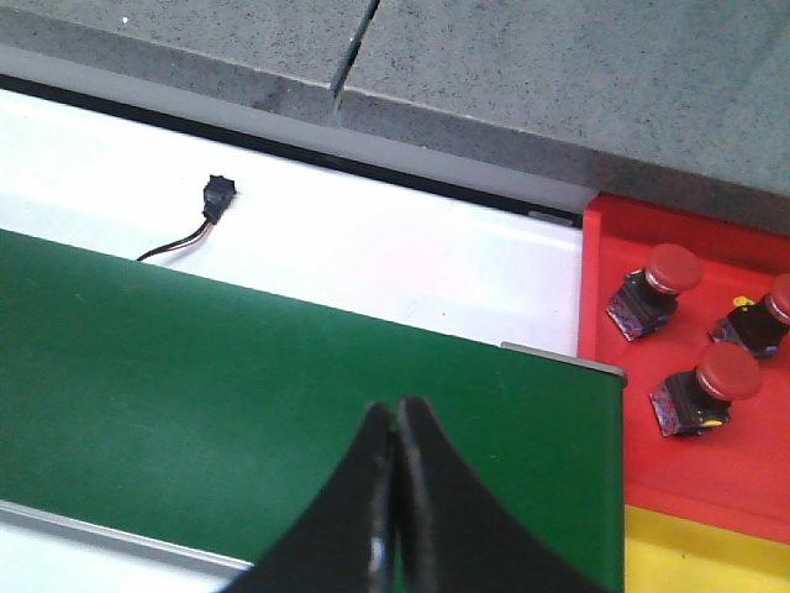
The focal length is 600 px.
Looking at the wrist feed, should the fingers be moved up or down to point at the red tray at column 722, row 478? Shift down.
Side offset from my fingertips to the red button at column 728, row 371? Looks like 201 mm right.
Right or left: which way to slide the gripper toward the red tray? For the red tray, it's right.
How much does the wrist need to advance for the fingertips to be even with the red button at column 728, row 371? 224 mm.
find the forward offset of the red tray from the fingertips along the tool axis 234 mm more.
